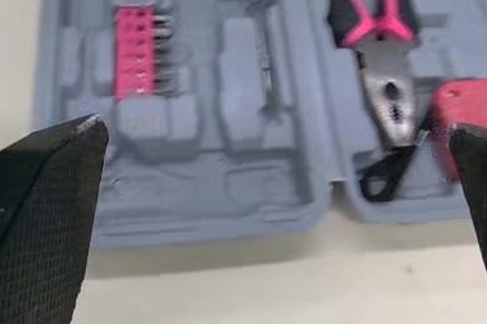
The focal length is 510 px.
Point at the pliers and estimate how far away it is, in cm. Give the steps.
Pixel: (383, 37)
Opposite edges: (328, 22), (412, 7)
Size in the image = √((412 - 328)² + (22 - 7)²) = 85 px
Physical size ≈ 4.4 cm
Depth = focal length × physical size / size in the image = 510 × 4.4 / 85 = 26.4 cm
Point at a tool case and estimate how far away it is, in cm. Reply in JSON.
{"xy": [206, 165], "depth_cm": 22.0}
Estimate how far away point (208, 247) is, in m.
0.213
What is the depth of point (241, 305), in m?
0.206
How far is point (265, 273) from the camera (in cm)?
21.3
